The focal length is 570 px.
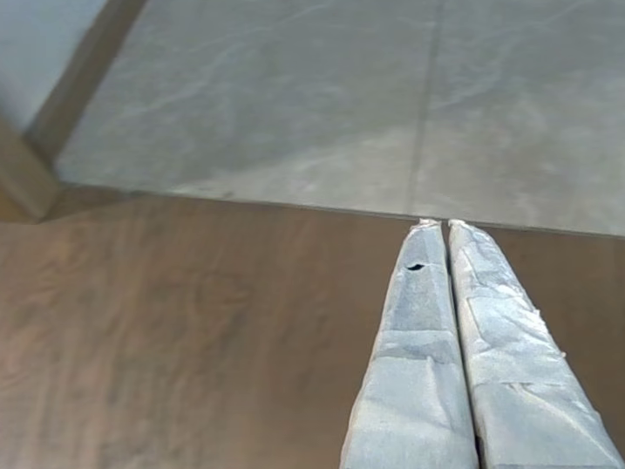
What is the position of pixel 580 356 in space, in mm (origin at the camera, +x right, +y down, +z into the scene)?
(346, 158, 690)

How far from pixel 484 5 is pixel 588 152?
408mm

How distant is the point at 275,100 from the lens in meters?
1.030

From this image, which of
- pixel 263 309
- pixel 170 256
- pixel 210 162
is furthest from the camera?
pixel 210 162

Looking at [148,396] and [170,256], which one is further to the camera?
[170,256]

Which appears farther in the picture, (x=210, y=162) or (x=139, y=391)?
(x=210, y=162)

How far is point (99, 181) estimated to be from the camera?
0.979 meters

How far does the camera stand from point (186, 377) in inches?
30.19

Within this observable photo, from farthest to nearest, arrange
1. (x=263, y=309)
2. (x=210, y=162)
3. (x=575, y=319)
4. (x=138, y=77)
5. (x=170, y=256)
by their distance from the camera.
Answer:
(x=138, y=77)
(x=210, y=162)
(x=170, y=256)
(x=263, y=309)
(x=575, y=319)

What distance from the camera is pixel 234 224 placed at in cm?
89.3

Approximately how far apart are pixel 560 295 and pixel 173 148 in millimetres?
659

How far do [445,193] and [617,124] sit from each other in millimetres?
322

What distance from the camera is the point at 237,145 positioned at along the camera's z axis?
0.982 meters

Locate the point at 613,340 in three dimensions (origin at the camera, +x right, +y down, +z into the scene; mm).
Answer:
(394, 139, 696)

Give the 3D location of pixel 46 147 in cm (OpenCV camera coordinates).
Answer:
(-42.4, -13.7, 99.8)

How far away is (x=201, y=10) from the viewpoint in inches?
47.33

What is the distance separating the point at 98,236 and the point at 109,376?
232 mm

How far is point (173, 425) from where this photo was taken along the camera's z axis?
2.407 feet

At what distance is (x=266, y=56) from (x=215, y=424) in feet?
2.233

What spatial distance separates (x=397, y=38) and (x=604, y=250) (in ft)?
1.844

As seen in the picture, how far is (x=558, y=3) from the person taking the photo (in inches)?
42.62

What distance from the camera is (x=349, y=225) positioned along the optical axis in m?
0.860

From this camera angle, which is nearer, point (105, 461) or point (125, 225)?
point (105, 461)
